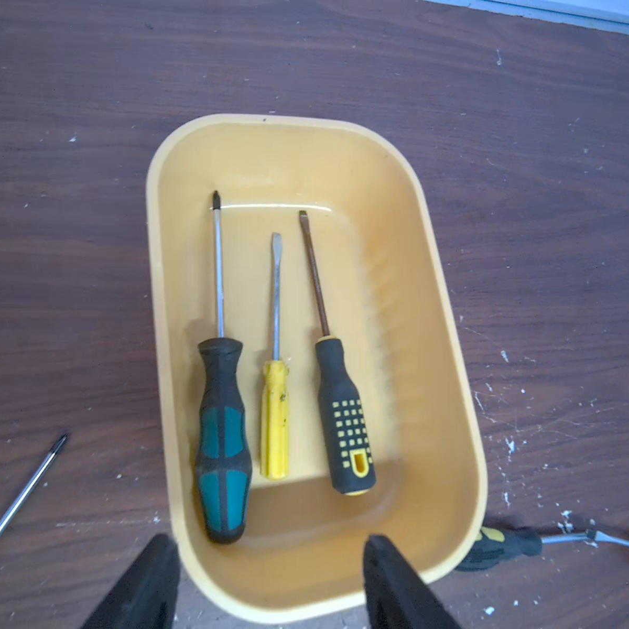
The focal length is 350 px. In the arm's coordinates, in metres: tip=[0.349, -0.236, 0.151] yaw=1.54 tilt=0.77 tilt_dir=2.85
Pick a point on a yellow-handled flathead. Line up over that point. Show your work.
Yellow-handled flathead: pixel (277, 419)
Going straight down, the gripper lands at: (220, 492)
Error right in the image ≈ 0.035 m
Error up in the image ≈ 0.037 m
Image right, in the arm's axes = (cos(yaw), sin(yaw)) = (cos(1.54), sin(1.54)) = (0.031, 1.000)
Image up, in the arm's axes = (-sin(yaw), cos(yaw)) = (-1.000, 0.031)
Move = error right × image right + error up × image up = 0.035 × (0.031, 1.000) + 0.037 × (-1.000, 0.031) = (-0.036, 0.036) m
Goal = tip + move = (0.349, -0.236) + (-0.036, 0.036) = (0.313, -0.200) m
Distance to move = √((-0.036)² + 0.036²) = 0.051 m
Lined up to begin with (within 0.02 m)? 0.051 ≥ 0.02, so no
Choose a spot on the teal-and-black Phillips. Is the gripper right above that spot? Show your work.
Teal-and-black Phillips: pixel (224, 436)
Going straight down, the gripper lands at: (220, 492)
Error right in the image ≈ 0.000 m
Error up in the image ≈ 0.027 m
Image right, in the arm's axes = (cos(yaw), sin(yaw)) = (cos(1.54), sin(1.54)) = (0.031, 1.000)
Image up, in the arm's axes = (-sin(yaw), cos(yaw)) = (-1.000, 0.031)
Move = error right × image right + error up × image up = 0.000 × (0.031, 1.000) + 0.027 × (-1.000, 0.031) = (-0.027, 0.001) m
Goal = tip + move = (0.349, -0.236) + (-0.027, 0.001) = (0.322, -0.235) m
Distance to move = √((-0.027)² + 0.001²) = 0.027 m
Lined up (within 0.02 m)? 0.027 ≥ 0.02, so no
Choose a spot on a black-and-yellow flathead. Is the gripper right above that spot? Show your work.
Black-and-yellow flathead: pixel (345, 419)
Going straight down, the gripper lands at: (220, 492)
Error right in the image ≈ 0.074 m
Error up in the image ≈ 0.037 m
Image right, in the arm's axes = (cos(yaw), sin(yaw)) = (cos(1.54), sin(1.54)) = (0.031, 1.000)
Image up, in the arm's axes = (-sin(yaw), cos(yaw)) = (-1.000, 0.031)
Move = error right × image right + error up × image up = 0.074 × (0.031, 1.000) + 0.037 × (-1.000, 0.031) = (-0.035, 0.075) m
Goal = tip + move = (0.349, -0.236) + (-0.035, 0.075) = (0.314, -0.161) m
Distance to move = √((-0.035)² + 0.075²) = 0.083 m
Lined up (within 0.02 m)? 0.083 ≥ 0.02, so no
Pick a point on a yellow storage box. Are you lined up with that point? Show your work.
Yellow storage box: pixel (410, 305)
Going straight down, the gripper lands at: (220, 492)
Error right in the image ≈ 0.117 m
Error up in the image ≈ 0.104 m
Image right, in the arm's axes = (cos(yaw), sin(yaw)) = (cos(1.54), sin(1.54)) = (0.031, 1.000)
Image up, in the arm's axes = (-sin(yaw), cos(yaw)) = (-1.000, 0.031)
Move = error right × image right + error up × image up = 0.117 × (0.031, 1.000) + 0.104 × (-1.000, 0.031) = (-0.100, 0.120) m
Goal = tip + move = (0.349, -0.236) + (-0.100, 0.120) = (0.249, -0.116) m
Distance to move = √((-0.100)² + 0.120²) = 0.156 m
Lined up (within 0.02 m)? 0.156 ≥ 0.02, so no
